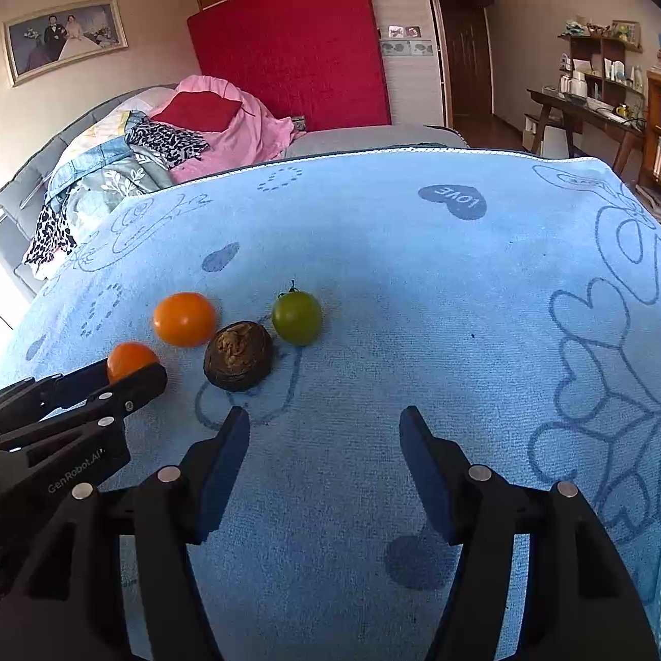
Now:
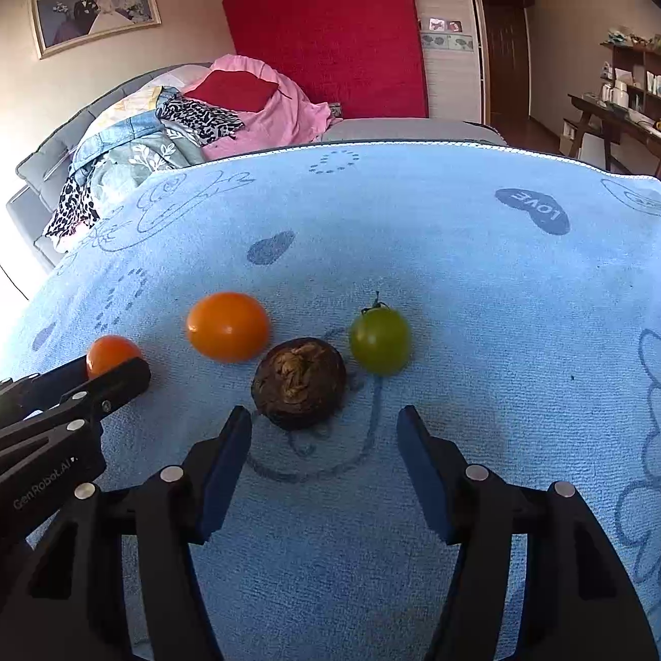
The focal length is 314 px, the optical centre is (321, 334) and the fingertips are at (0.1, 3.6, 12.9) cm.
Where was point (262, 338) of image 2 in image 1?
[211, 325]
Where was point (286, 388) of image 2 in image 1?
[226, 359]
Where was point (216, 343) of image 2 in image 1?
[176, 333]
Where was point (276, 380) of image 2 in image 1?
[220, 354]
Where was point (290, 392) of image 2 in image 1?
[229, 361]
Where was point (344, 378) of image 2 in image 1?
[272, 350]
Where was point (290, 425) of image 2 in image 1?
[231, 388]
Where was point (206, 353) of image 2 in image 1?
[169, 341]
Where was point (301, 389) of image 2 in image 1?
[236, 357]
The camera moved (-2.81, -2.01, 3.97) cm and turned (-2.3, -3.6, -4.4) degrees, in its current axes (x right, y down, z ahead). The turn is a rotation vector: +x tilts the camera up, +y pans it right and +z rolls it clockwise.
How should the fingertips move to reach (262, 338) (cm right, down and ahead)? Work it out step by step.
In image 1: (211, 325)
Lens distortion: small
With the camera's turn undone = (211, 325) rotated by (2.3, 3.6, 4.4) degrees = (234, 305)
Parallax in y = 305 − 338 = -33 px
Pixels from centre = 305 − 334 = -29 px
Depth = (focal length × move down − pixels from centre × move ahead) ÷ parallax = (314 × (-2.01) − (-29) × 3.97) ÷ (-33) = (-631.14 − (-115.13)) ÷ (-33) = -516.01 ÷ (-33) = 15.6 cm
Right of the camera = (x − centre x) × depth ÷ focal length = (262 − 321) × 15.6 ÷ 314 = -2.9 cm
Down from the camera = (y − centre y) × depth ÷ focal length = (338 − 334) × 15.6 ÷ 314 = 0.2 cm
From the fingertips = (right, down, depth) − fingertips = (-2.9, 0.2, 15.6) − (0.1, 3.6, 12.9) = (-3.0, -3.4, 2.7) cm
Between the fingers? no
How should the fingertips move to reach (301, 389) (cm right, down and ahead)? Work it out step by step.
In image 1: (236, 357)
Lens distortion: small
With the camera's turn undone = (236, 357) rotated by (2.3, 3.6, 4.4) degrees = (256, 338)
Parallax in y = 338 − 389 = -51 px
Pixels from centre = 338 − 334 = 4 px
Depth = (focal length × move down − pixels from centre × move ahead) ÷ parallax = (314 × (-2.01) − 4 × 3.97) ÷ (-51) = (-631.14 − 15.88) ÷ (-51) = -647.02 ÷ (-51) = 12.7 cm
Right of the camera = (x − centre x) × depth ÷ focal length = (301 − 321) × 12.7 ÷ 314 = -0.8 cm
Down from the camera = (y − centre y) × depth ÷ focal length = (389 − 334) × 12.7 ÷ 314 = 2.2 cm
From the fingertips = (right, down, depth) − fingertips = (-0.8, 2.2, 12.7) − (0.1, 3.6, 12.9) = (-0.9, -1.4, -0.2) cm
Between the fingers? maybe
